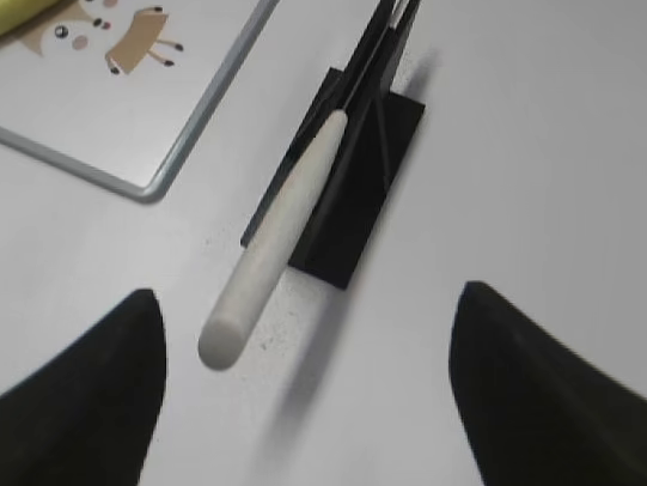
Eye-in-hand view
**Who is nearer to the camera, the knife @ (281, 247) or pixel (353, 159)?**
knife @ (281, 247)

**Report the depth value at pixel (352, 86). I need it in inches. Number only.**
11.4

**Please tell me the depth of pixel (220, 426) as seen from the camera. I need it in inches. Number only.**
14.1

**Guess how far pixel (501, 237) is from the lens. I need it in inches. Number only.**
16.0

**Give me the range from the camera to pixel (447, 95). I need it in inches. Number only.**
17.2

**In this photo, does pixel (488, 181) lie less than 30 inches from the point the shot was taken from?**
Yes

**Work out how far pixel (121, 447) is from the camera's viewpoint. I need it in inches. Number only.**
3.8

